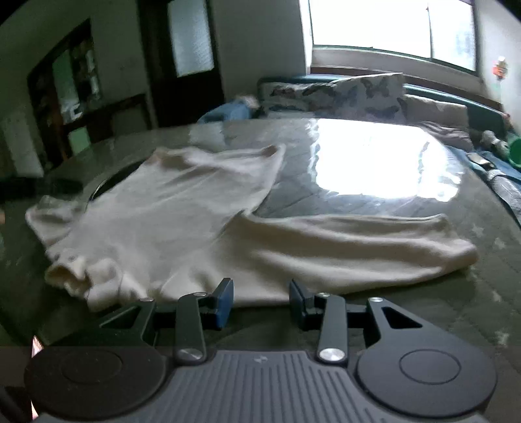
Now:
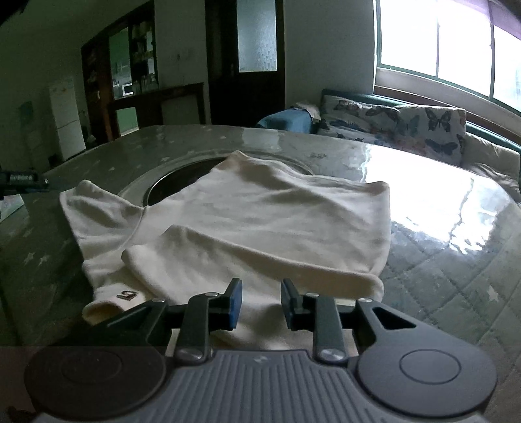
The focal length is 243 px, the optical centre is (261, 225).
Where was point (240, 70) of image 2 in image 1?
[179, 74]
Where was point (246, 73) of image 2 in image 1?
[185, 76]
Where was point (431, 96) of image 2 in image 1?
[369, 67]
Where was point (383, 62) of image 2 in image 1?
[317, 42]
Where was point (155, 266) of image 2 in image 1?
[92, 238]
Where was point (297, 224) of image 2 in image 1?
[195, 191]
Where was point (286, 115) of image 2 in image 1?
[223, 109]
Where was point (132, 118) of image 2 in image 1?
[83, 138]
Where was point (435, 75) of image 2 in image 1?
[371, 47]
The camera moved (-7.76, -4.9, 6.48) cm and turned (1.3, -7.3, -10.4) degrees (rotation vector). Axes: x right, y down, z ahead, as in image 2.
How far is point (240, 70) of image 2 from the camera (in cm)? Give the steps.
Same point in image 1: (179, 74)
Lens distortion: too large to triangulate
Depth ≈ 228.4 cm
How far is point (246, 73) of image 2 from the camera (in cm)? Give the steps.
Same point in image 1: (185, 76)
Lens distortion: too large to triangulate
Depth ≈ 218.5 cm
